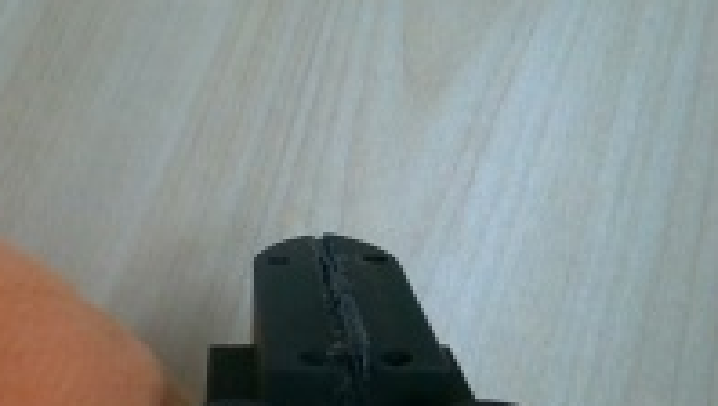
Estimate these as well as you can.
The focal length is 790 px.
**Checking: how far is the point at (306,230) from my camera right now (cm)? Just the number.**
13.3

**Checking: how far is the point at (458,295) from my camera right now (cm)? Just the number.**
13.7

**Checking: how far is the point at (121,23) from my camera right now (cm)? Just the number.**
13.4

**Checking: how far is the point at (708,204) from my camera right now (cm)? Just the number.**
15.7

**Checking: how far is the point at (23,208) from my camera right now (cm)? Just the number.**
12.0

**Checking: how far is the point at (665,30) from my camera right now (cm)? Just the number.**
16.6

